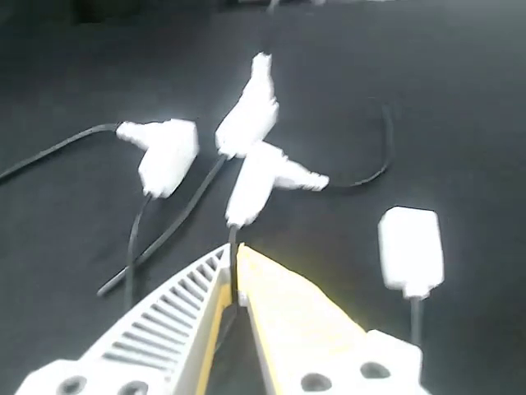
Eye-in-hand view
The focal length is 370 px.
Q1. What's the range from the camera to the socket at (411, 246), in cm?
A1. 23.1

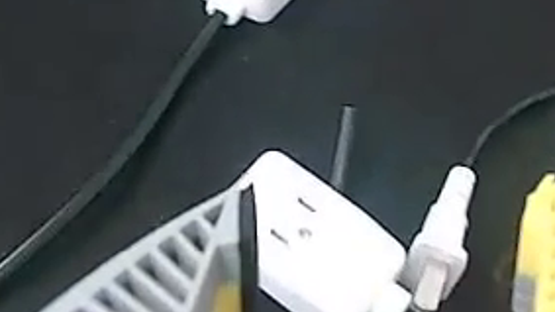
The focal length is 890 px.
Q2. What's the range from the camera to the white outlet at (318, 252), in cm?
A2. 23.5

